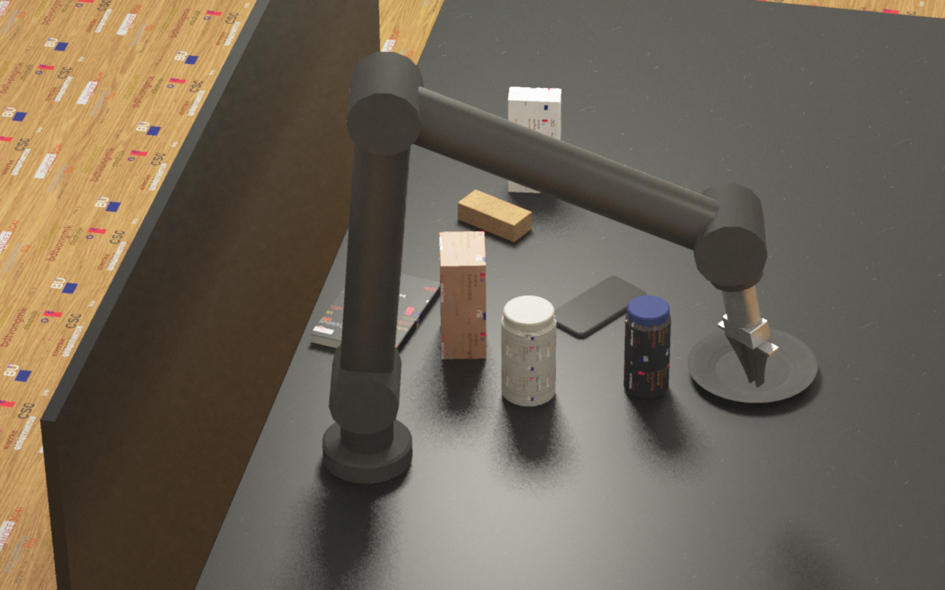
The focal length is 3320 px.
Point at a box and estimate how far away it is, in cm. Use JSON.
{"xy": [463, 295], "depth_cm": 483.1}
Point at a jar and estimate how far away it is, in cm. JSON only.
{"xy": [528, 351], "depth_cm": 473.6}
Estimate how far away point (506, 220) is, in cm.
514.1
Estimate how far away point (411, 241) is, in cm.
515.1
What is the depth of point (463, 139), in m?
4.347
